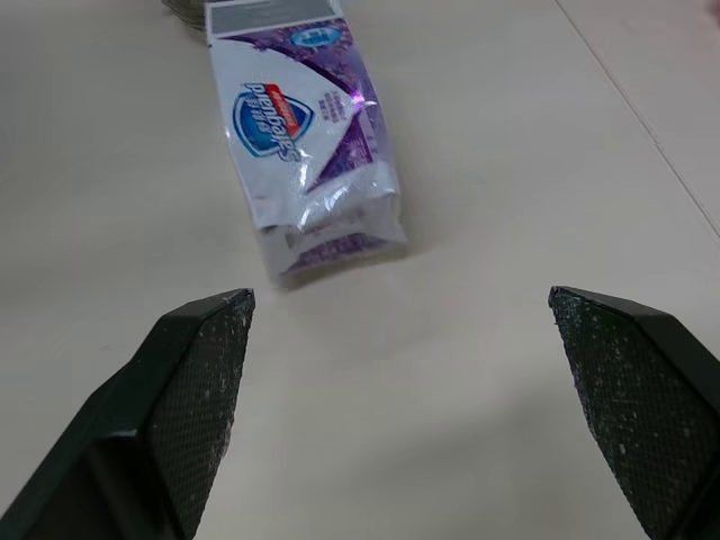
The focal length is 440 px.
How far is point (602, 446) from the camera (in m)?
0.08
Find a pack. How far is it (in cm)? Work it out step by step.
Pixel: (302, 152)
Opposite edges: (229, 147), (377, 100)
Size in the image = √((377 − 229)² + (147 − 100)²) = 155 px
True size ≈ 5.7 cm
Depth = focal length × true size ÷ size in the image = 440 × 5.7 ÷ 155 = 16.2 cm
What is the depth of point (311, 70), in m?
0.17
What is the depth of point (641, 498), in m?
0.07
